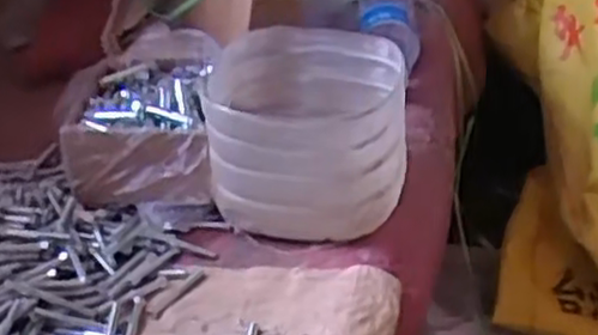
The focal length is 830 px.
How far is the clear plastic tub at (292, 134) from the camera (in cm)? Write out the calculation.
Edge pixels: (303, 27), (303, 241)
True size ≈ 17.6 cm
Size in pixels = 241 - 27 = 214 px
Depth = focal length · true size / size in pixels = 830 · 17.6 / 214 = 68.3 cm
